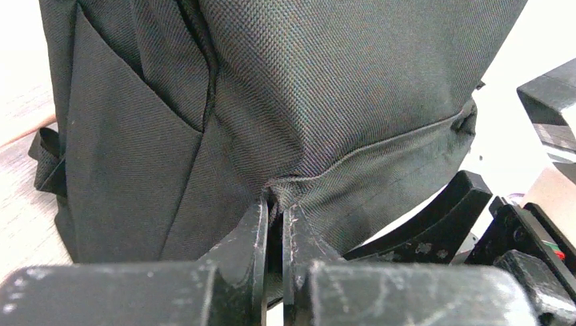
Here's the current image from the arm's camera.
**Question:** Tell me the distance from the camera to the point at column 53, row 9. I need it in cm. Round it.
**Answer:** Close to 17 centimeters.

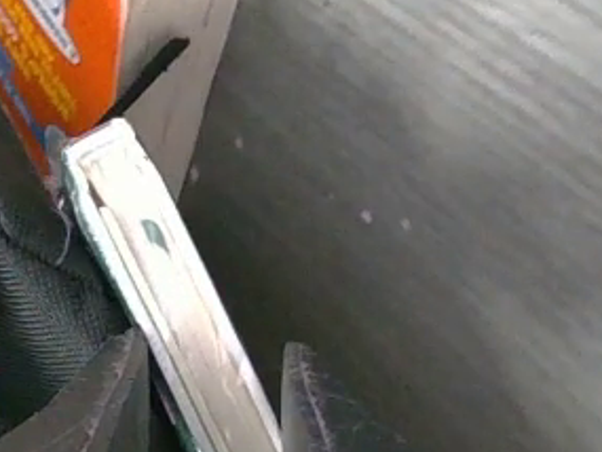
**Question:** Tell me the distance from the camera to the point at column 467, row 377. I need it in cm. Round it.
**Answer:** Close to 18 centimeters.

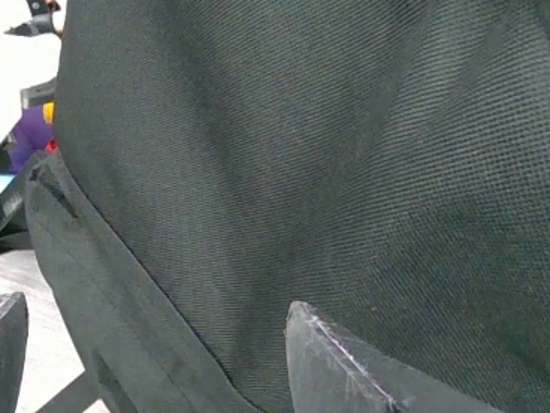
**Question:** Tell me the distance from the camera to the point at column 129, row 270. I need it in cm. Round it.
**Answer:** Close to 29 centimeters.

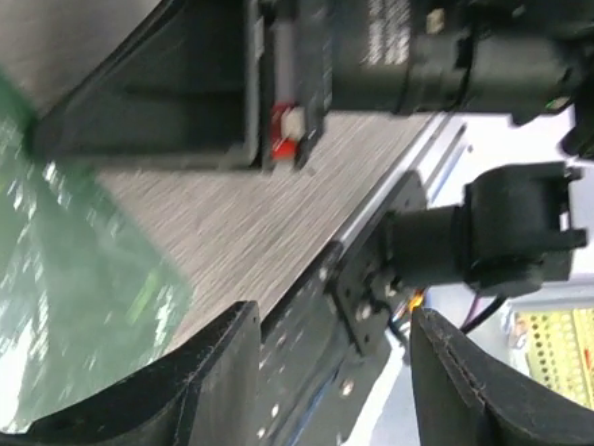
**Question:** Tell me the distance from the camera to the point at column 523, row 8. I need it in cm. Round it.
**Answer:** Close to 20 centimeters.

